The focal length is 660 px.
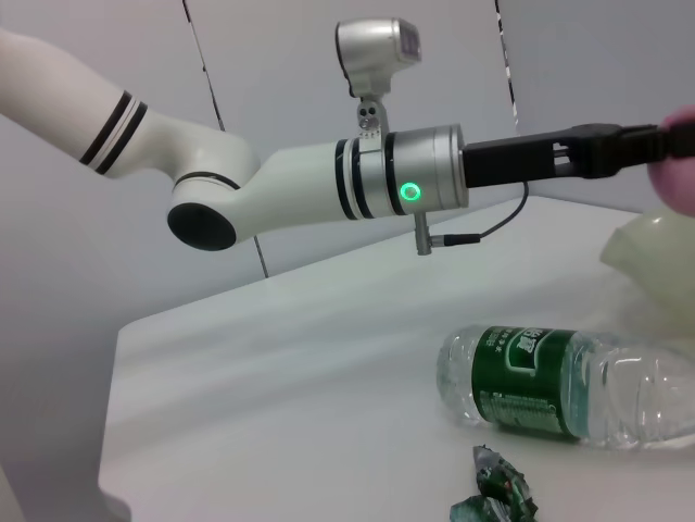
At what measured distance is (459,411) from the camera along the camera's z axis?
0.406m

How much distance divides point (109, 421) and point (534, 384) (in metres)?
0.370

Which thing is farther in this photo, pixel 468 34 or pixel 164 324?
pixel 468 34

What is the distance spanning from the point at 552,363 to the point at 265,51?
602 millimetres

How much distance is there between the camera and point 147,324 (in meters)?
0.806

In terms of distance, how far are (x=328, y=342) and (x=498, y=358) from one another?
0.255 metres

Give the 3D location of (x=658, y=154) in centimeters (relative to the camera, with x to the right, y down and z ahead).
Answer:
(18.0, -6.4, 39.4)

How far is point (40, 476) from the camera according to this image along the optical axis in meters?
0.869

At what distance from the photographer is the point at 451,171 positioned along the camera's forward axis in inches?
16.42

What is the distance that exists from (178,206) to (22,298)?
1.508ft

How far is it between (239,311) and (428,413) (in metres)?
0.373

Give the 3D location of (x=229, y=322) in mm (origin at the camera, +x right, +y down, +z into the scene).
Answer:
(-140, 66, 735)

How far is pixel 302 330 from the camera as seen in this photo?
0.658 metres

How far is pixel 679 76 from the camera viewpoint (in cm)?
63.6

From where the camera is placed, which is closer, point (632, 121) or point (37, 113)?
point (37, 113)

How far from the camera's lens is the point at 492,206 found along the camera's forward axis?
95.4 cm

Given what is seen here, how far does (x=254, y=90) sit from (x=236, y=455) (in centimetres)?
51.4

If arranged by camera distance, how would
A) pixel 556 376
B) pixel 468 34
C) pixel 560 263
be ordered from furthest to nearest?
pixel 468 34
pixel 560 263
pixel 556 376

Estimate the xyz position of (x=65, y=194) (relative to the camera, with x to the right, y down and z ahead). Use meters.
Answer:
(-0.347, -0.083, 0.797)

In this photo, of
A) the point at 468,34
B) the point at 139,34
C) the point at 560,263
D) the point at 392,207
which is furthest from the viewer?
the point at 468,34

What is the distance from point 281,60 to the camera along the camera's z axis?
32.71 inches

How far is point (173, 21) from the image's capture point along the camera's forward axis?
786 mm

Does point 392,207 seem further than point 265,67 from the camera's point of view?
No
